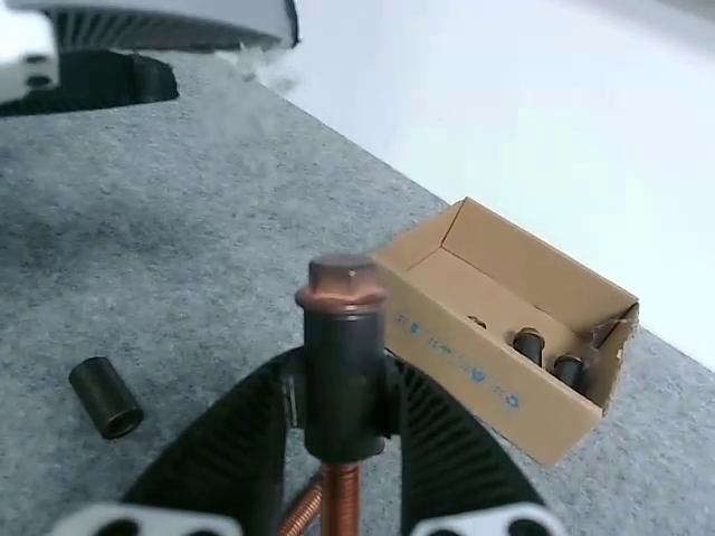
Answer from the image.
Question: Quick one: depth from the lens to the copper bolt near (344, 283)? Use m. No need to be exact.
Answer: 0.11

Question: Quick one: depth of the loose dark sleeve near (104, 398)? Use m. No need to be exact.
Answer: 0.21

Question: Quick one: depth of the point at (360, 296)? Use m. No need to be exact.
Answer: 0.11

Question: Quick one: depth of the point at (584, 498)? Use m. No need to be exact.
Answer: 0.27

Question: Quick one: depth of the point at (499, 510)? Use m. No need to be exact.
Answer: 0.08

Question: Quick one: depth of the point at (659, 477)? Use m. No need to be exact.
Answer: 0.30

